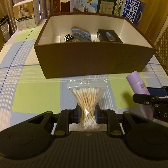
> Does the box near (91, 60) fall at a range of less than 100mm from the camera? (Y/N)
N
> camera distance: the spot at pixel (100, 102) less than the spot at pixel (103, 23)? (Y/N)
Y
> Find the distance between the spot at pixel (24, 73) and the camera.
278mm
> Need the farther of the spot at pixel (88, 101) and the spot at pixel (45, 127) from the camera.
the spot at pixel (88, 101)
